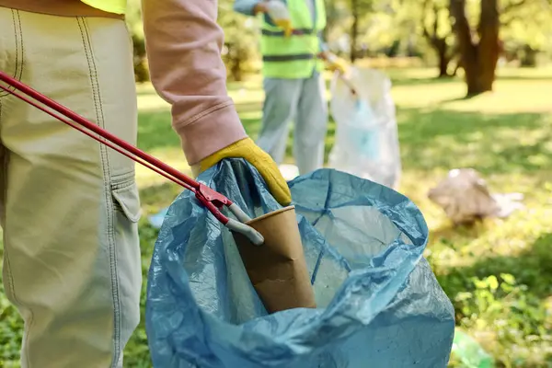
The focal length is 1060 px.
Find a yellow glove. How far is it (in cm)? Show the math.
Position in the image: (256, 162)
Edge pixels: (215, 152), (291, 193)
Size in the image = sqrt((291 - 215)^2 + (193 - 152)^2) = 86 px
Actual size ≈ 13.8 cm
Distance from the camera = focal length * actual size / size in the image = 1060 * 13.8 / 86 = 170.1 cm
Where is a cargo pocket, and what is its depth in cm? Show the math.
Position in the image: (128, 258)
Edge pixels: (126, 342), (128, 178)
Size in the image = sqrt((128 - 126)^2 + (342 - 178)^2) = 164 px
Actual size ≈ 26.6 cm
Distance from the camera = focal length * actual size / size in the image = 1060 * 26.6 / 164 = 171.9 cm
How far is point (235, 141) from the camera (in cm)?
170.4
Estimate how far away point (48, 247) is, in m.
1.677
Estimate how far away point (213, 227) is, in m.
1.684
